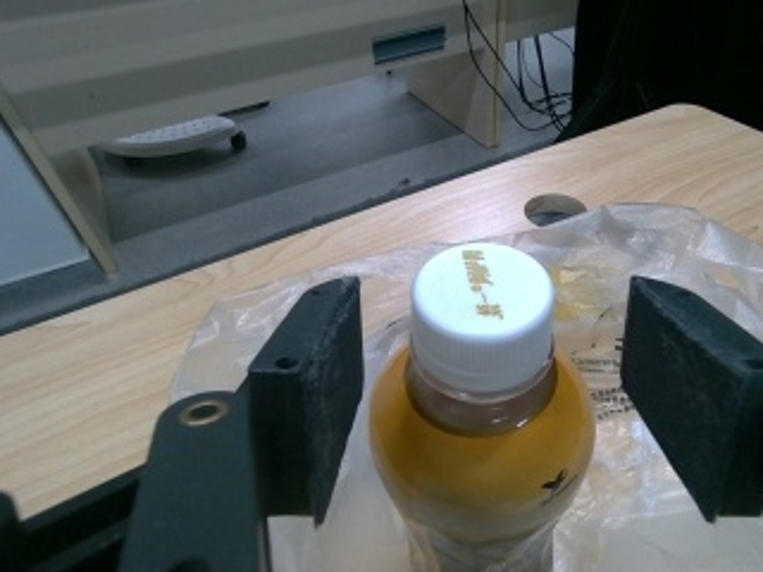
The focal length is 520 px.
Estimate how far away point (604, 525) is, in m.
0.220
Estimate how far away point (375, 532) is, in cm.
18.1
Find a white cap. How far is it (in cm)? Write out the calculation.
Pixel: (482, 294)
Edges: (481, 244), (481, 392)
Span in the image = 392 − 244 = 148 px
Physical span ≈ 3.2 cm
Depth = focal length × physical span ÷ span in the image = 520 × 3.2 ÷ 148 = 11.2 cm
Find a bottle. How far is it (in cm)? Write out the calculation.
Pixel: (482, 432)
Edges: (369, 409), (589, 404)
Span in the image = √((589 − 369)² + (409 − 404)²) = 220 px
Physical span ≈ 4.9 cm
Depth = focal length × physical span ÷ span in the image = 520 × 4.9 ÷ 220 = 11.6 cm
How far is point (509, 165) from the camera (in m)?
0.462
